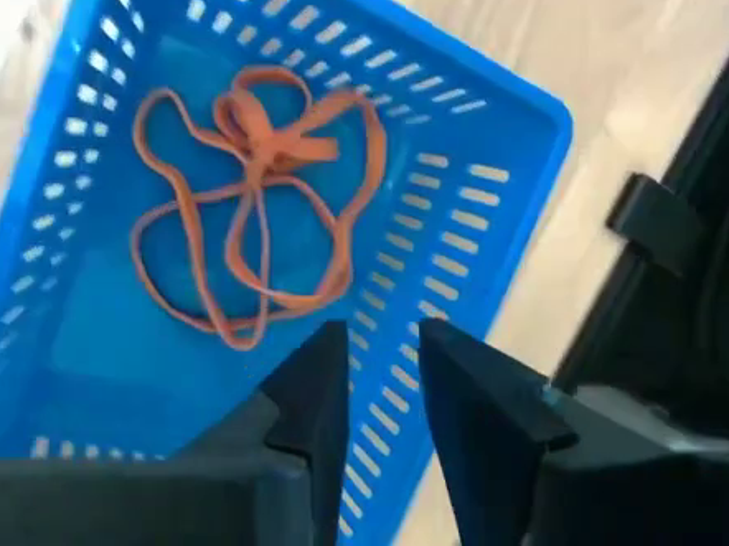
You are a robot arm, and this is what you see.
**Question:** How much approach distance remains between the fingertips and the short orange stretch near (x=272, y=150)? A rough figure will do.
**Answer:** 5 cm

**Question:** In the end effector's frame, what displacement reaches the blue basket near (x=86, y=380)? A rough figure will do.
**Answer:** 8 cm to the left, 3 cm down, 4 cm forward

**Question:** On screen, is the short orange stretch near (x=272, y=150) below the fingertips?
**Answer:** no

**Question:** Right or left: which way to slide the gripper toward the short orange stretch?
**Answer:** left

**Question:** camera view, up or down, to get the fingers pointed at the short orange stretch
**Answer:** up

